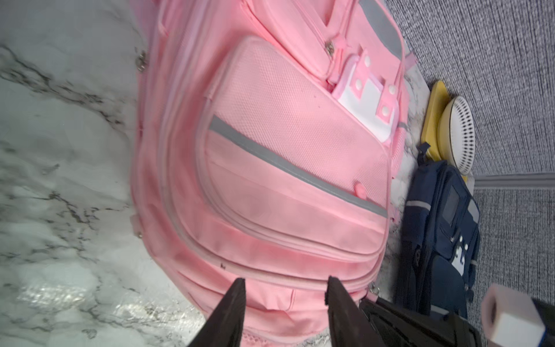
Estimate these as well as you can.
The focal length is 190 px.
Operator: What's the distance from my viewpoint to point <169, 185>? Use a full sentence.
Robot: Relative to the camera, point <169, 185> sits at a depth of 120 mm.
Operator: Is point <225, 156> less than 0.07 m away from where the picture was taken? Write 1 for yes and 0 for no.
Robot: 0
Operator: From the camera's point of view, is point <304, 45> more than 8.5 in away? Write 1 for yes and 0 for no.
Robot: 0
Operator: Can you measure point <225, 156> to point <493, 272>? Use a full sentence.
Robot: A string stretched from point <225, 156> to point <493, 272> would measure 943 mm.
